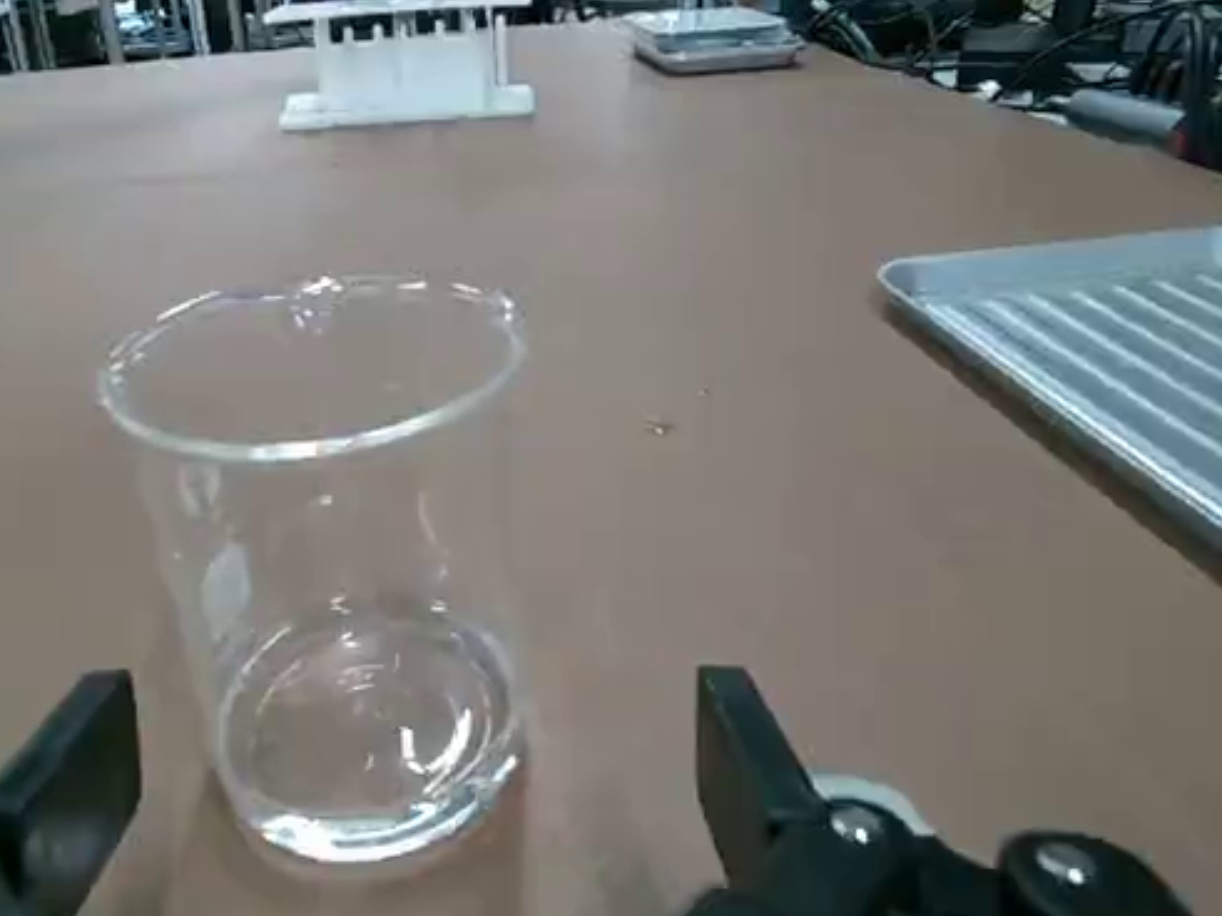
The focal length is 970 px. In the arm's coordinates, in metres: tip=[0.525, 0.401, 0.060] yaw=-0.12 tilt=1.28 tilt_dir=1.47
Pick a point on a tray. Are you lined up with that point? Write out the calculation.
Tray: pixel (1131, 337)
Spot straight below the gripper: (451, 913)
Error right in the picture: about 0.256 m
Error up in the picture: about 0.217 m
Picture right, in the arm's axes = (cos(yaw), sin(yaw)) = (cos(-0.12), sin(-0.12)) = (0.993, -0.120)
Picture up, in the arm's axes = (-sin(yaw), cos(yaw)) = (0.120, 0.993)
Move = error right * picture right + error up * picture up = 0.256 * (0.993, -0.120) + 0.217 * (0.120, 0.993) = (0.280, 0.185) m
Target = tip + move = (0.525, 0.401) + (0.280, 0.185) = (0.805, 0.586) m
Distance to move = sqrt(0.280^2 + 0.185^2) = 0.336 m
Lined up (within 0.02 m)? 0.336 >= 0.02, so no
